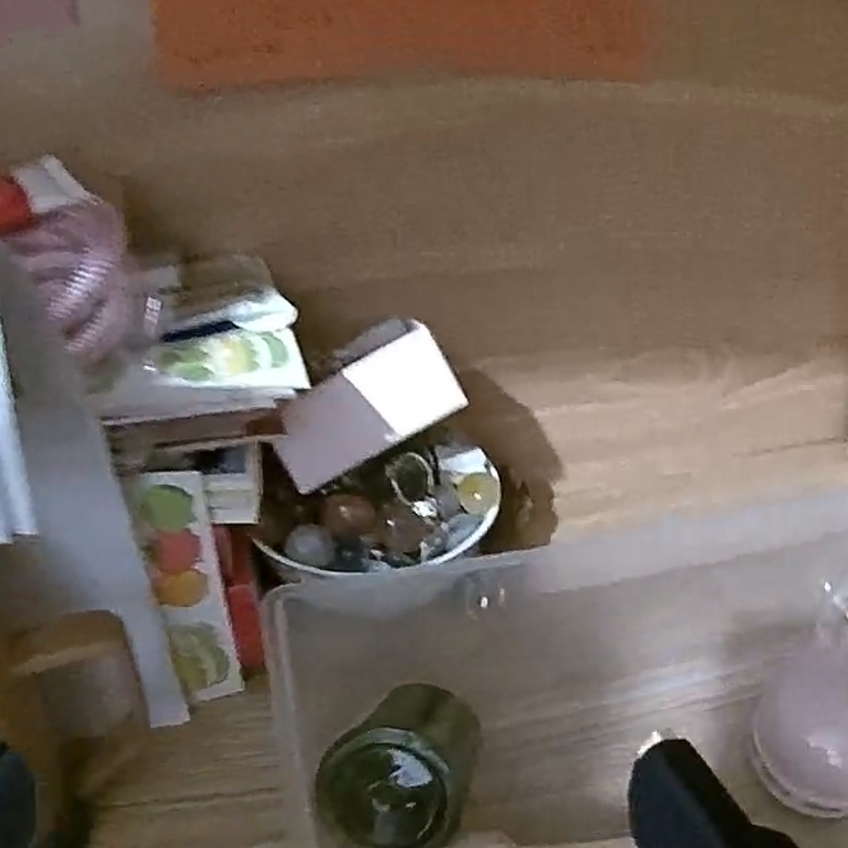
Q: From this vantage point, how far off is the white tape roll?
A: I can't find the white tape roll in this picture.
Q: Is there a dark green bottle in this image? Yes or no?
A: yes
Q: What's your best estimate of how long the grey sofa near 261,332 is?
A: The camera can't see the grey sofa from here.
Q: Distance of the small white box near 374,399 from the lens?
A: 0.283 metres
